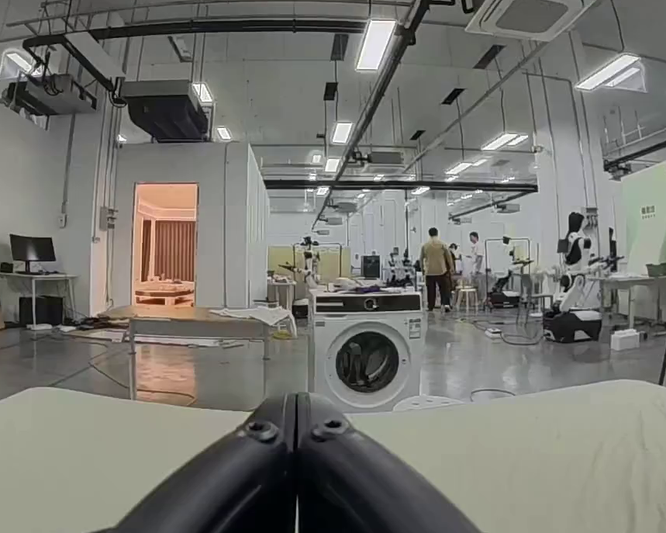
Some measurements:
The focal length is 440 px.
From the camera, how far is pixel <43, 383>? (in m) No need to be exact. 2.90 metres.
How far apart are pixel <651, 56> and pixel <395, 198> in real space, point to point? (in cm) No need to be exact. 674 centimetres.
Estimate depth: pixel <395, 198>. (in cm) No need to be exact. 898 centimetres.
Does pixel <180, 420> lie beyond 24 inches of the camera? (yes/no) Yes.
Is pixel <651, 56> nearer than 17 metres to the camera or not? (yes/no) Yes.
